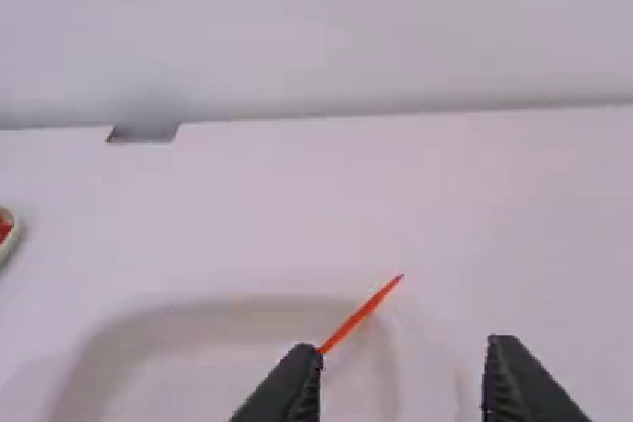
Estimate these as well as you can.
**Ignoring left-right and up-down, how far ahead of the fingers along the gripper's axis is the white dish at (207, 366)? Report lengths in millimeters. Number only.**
196

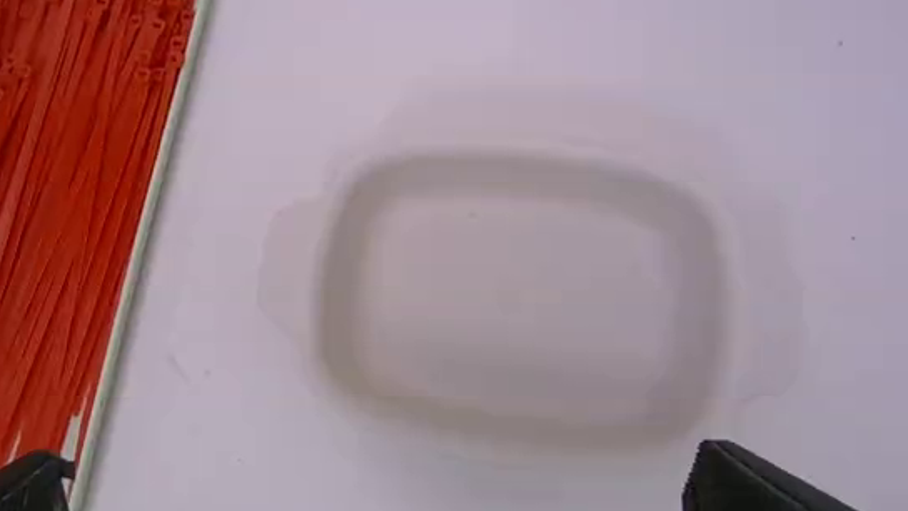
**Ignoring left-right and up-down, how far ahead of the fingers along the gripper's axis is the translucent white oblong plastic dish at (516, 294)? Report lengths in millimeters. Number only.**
218

